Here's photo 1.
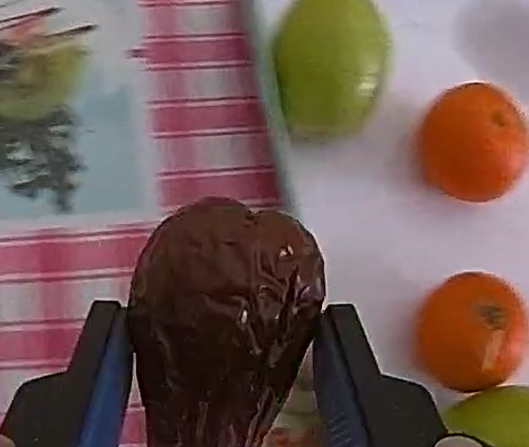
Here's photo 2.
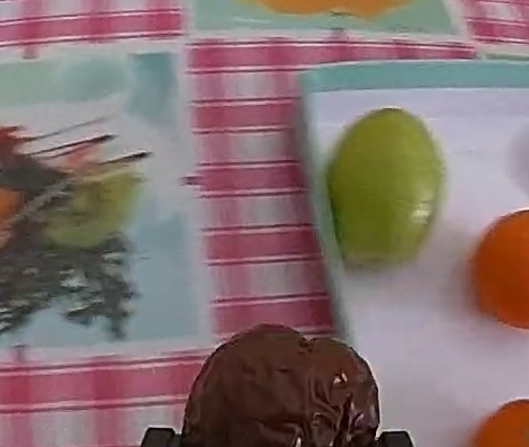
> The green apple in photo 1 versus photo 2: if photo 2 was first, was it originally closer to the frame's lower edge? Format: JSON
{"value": "yes"}
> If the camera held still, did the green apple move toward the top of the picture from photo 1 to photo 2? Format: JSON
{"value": "no"}
